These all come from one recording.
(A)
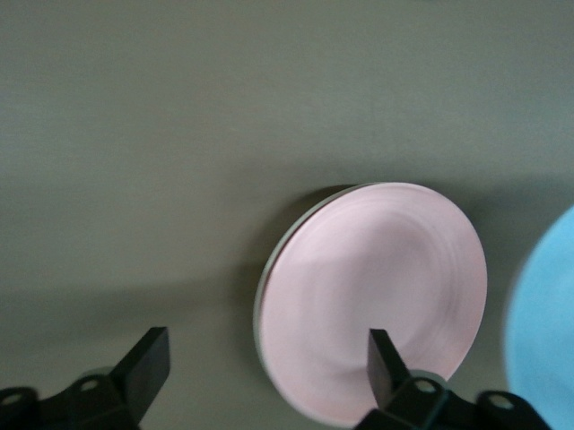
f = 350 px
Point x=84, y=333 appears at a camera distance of 24.1 centimeters.
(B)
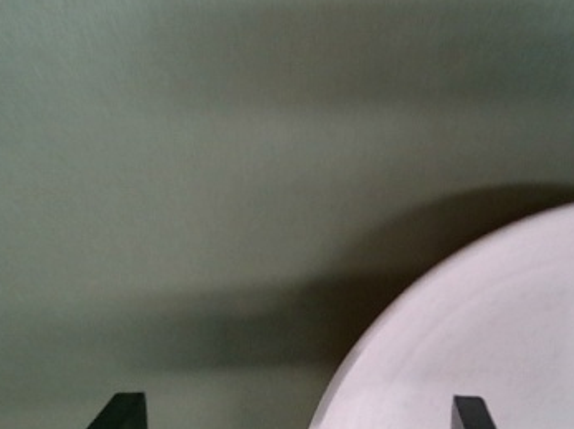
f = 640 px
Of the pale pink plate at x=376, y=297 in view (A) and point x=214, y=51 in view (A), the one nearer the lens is point x=214, y=51 in view (A).
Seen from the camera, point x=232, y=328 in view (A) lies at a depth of 27.1 centimeters.
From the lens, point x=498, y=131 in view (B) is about 19.1 centimeters away.
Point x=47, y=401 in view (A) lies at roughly 10.7 centimeters from the camera.
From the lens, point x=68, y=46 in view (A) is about 21.0 centimeters away.
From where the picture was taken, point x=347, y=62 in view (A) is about 26.0 centimeters away.
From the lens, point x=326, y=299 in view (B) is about 20.8 centimeters away.
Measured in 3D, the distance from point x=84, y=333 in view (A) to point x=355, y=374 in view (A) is 21.0 centimeters.
